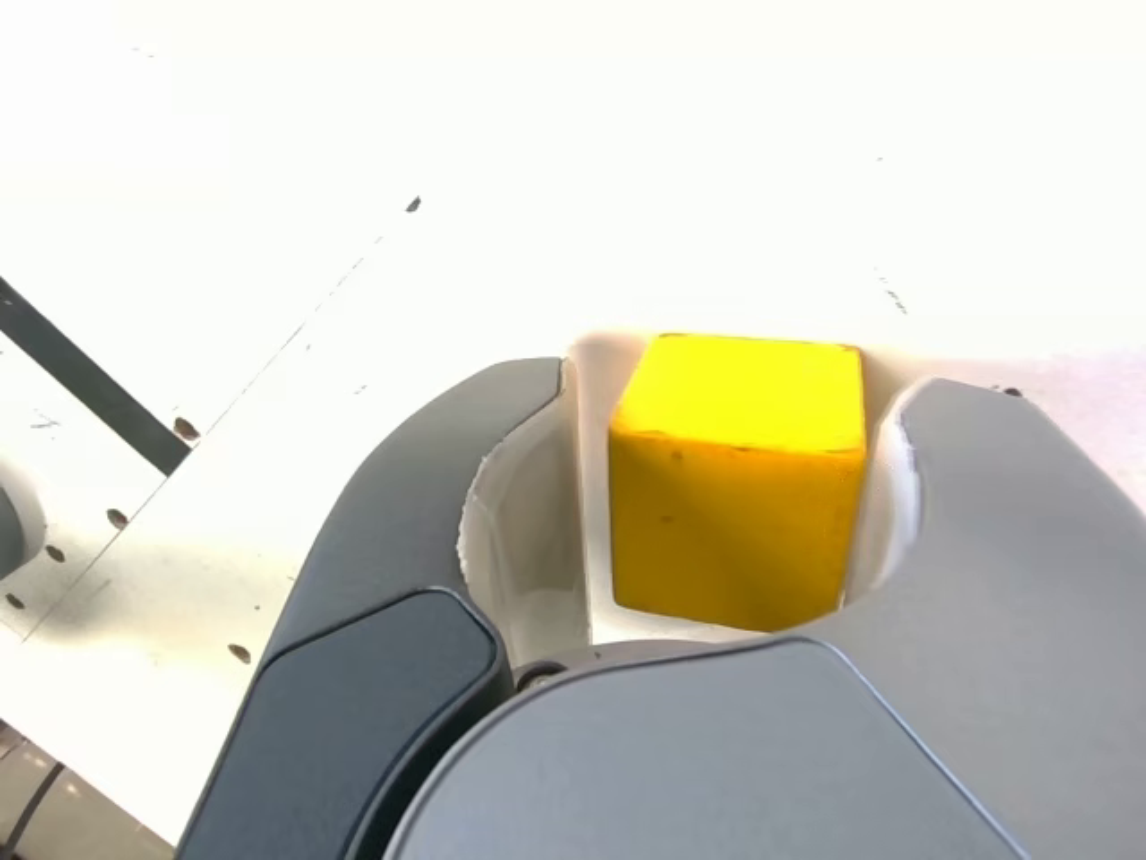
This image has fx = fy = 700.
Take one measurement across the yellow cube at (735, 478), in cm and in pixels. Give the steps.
Real span: about 5.5 cm
Edges: (724, 625), (746, 338)
Apparent span = sqrt((746 - 724)^2 + (625 - 338)^2) = 288 px
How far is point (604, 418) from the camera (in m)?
0.161
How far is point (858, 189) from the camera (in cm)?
12.1
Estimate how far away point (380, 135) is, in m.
0.142
